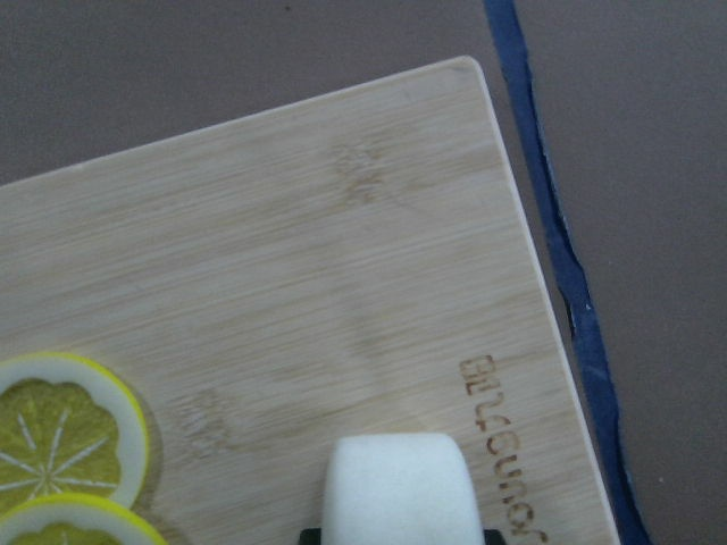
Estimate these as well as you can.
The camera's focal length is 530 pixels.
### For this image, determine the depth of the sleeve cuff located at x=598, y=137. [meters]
Sleeve cuff not visible

### Compute the depth of the surface at x=619, y=41 in camera coordinates. [meters]
0.170

### Where in the image do you see the board, and how far from the camera (in meters)?
x=283, y=227, 0.152 metres

